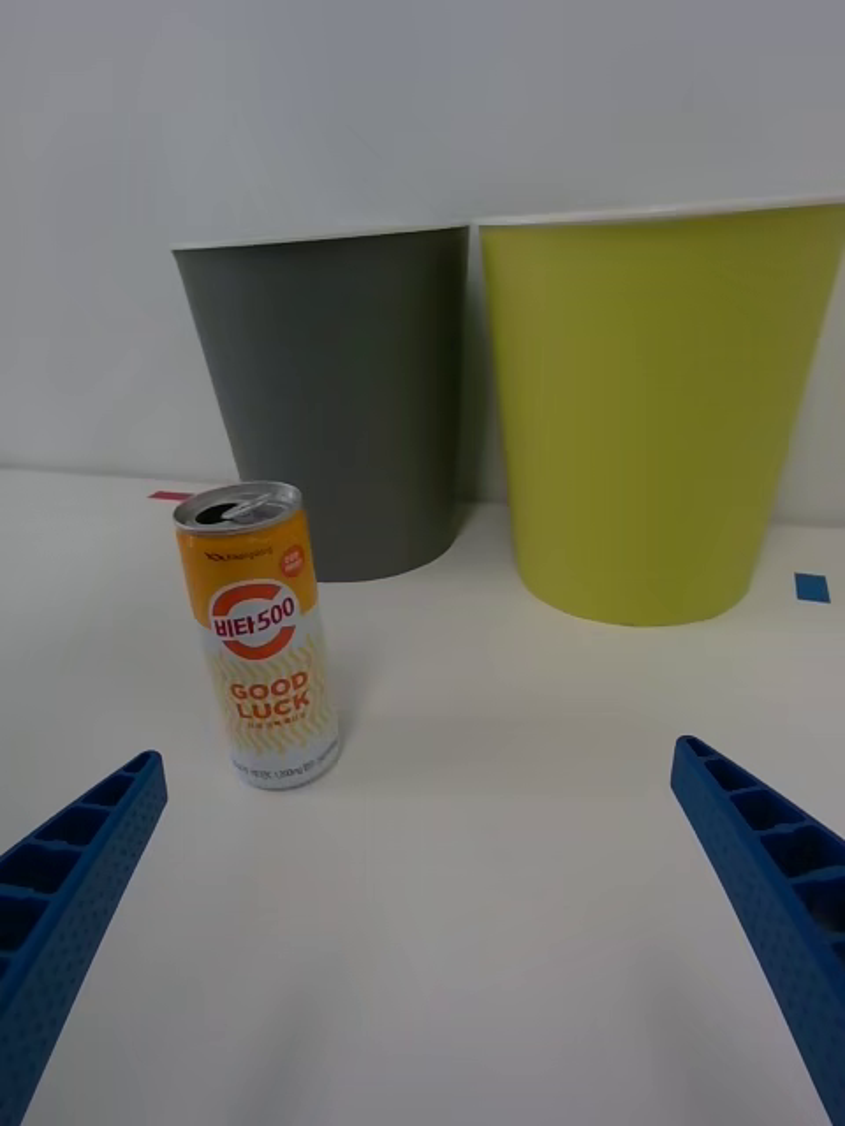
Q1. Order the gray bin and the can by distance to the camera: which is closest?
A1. can

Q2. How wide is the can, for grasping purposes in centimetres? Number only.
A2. 5

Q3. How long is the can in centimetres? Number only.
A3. 14

